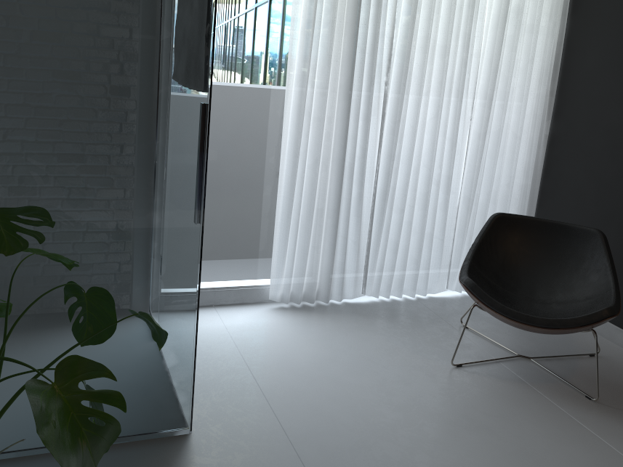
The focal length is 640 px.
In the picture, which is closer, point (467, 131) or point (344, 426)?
point (344, 426)

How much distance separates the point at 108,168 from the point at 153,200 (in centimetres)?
19

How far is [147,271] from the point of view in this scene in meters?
2.29

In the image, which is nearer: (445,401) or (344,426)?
(344,426)

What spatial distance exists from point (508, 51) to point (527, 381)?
1.97 metres

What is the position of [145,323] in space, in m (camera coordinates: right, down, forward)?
(-0.60, 0.32, 2.35)

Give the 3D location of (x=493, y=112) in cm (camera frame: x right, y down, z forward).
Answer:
(113, -75, 396)

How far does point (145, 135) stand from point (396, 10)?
196 cm

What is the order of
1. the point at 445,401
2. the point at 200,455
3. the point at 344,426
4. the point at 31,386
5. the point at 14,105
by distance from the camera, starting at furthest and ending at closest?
the point at 445,401 > the point at 344,426 > the point at 200,455 > the point at 14,105 > the point at 31,386

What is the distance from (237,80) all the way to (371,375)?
170cm

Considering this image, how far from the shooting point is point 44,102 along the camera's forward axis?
2.01 meters

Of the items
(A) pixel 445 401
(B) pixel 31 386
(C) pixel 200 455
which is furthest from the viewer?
(A) pixel 445 401

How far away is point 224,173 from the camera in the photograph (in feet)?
11.8

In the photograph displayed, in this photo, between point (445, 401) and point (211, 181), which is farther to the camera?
point (211, 181)

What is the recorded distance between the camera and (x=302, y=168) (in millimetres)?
3612

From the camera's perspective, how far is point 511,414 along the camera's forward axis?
2.90 m

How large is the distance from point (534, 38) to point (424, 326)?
189 cm

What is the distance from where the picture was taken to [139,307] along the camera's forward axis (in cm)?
232

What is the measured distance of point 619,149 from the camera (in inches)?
144

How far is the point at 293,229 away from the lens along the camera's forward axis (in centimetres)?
372

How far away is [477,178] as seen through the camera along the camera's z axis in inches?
158

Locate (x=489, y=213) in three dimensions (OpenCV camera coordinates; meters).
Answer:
(1.17, -0.13, 4.20)

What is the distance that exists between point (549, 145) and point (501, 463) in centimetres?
235
